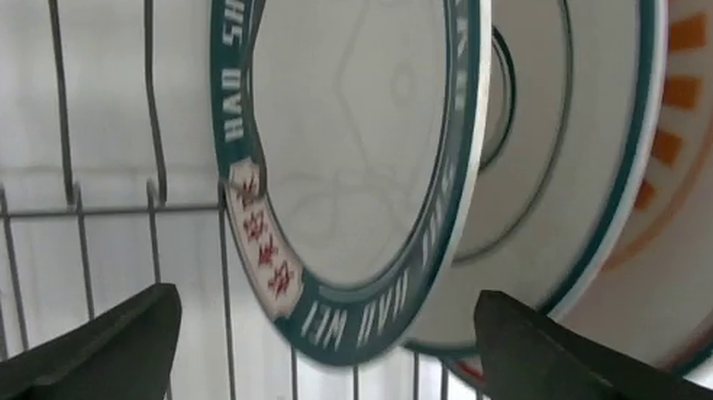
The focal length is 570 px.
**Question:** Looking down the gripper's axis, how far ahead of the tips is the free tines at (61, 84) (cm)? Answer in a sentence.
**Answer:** The remaining forward travel before the fingers are even with the free tines at (61, 84) is 13.3 cm.

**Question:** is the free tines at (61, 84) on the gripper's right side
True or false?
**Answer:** False

